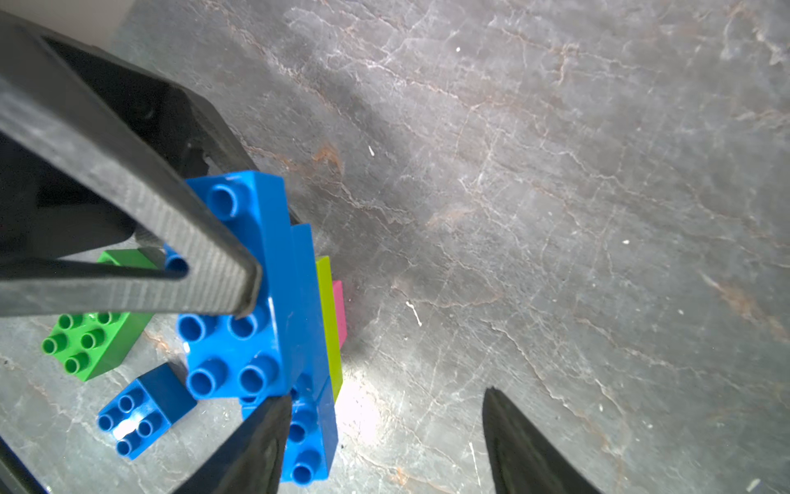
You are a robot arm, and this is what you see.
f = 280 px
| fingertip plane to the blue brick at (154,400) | 1.5 inches |
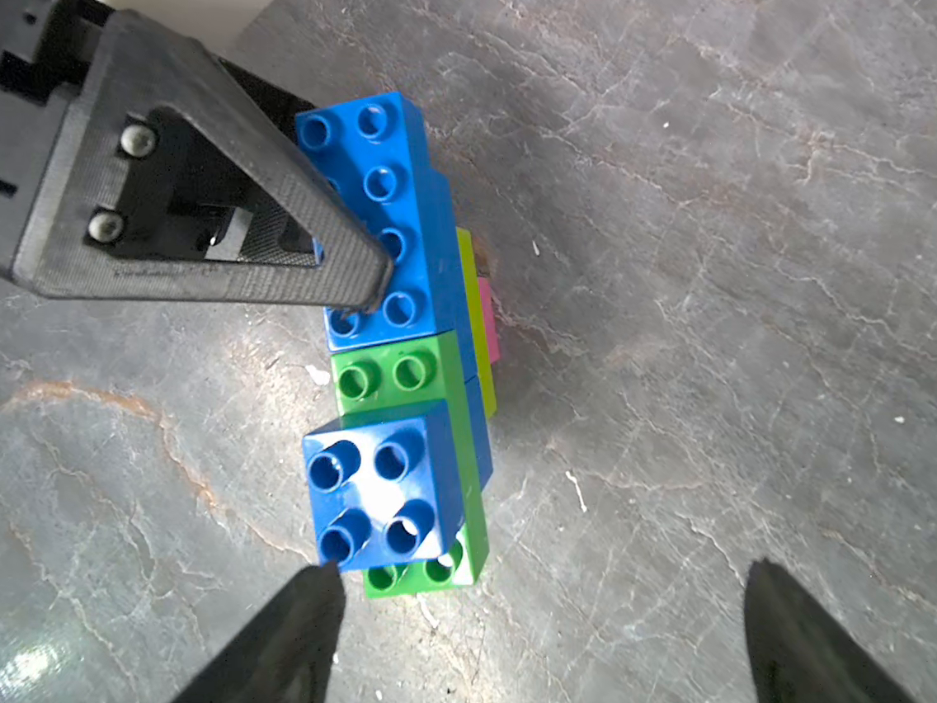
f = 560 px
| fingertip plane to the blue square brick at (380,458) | 1.5 inches |
